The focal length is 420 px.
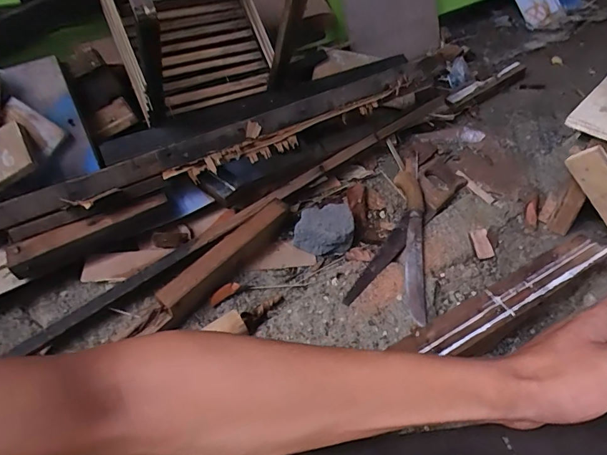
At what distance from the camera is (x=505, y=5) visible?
1448mm

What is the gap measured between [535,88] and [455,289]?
0.73 meters

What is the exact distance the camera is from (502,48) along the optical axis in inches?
52.56

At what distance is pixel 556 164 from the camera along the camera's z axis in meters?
0.94

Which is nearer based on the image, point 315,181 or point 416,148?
point 315,181

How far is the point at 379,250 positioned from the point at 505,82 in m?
0.70

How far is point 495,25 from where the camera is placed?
1.41m

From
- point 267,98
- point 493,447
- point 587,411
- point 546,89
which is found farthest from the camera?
point 546,89

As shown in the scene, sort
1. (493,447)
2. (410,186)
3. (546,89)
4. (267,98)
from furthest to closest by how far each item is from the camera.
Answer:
(546,89), (267,98), (410,186), (493,447)

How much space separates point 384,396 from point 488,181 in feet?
2.50

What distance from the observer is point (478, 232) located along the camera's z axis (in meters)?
0.81

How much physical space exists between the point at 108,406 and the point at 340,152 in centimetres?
74.7

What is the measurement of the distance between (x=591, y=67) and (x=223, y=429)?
1449mm

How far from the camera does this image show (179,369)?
0.849 feet

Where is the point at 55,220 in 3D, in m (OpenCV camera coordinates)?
(-0.433, -0.012, 0.768)

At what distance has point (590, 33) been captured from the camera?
134.5 centimetres

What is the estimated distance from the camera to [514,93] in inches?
45.26

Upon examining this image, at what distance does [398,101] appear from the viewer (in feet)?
3.37

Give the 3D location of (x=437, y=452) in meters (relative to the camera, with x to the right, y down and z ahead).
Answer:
(0.094, 0.157, 0.291)

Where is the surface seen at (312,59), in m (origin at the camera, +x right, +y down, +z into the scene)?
(0.024, -0.426, 1.074)

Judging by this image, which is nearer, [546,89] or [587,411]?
[587,411]

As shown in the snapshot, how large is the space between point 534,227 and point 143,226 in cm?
76.4

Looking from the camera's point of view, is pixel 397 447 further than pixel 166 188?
No
